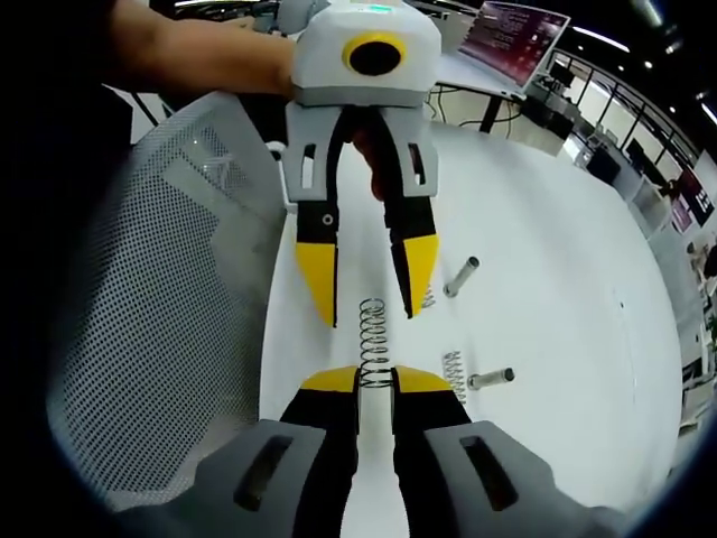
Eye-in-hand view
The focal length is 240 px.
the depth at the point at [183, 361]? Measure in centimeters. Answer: It's 13.5 centimeters away.
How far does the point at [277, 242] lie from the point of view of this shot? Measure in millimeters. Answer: 287 millimeters.
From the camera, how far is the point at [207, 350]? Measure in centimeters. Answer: 16.4 centimeters.
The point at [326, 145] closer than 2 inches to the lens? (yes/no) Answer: No.
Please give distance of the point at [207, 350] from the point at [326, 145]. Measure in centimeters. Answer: ~18.8 centimeters
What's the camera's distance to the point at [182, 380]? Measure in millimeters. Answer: Roughly 127 millimeters.
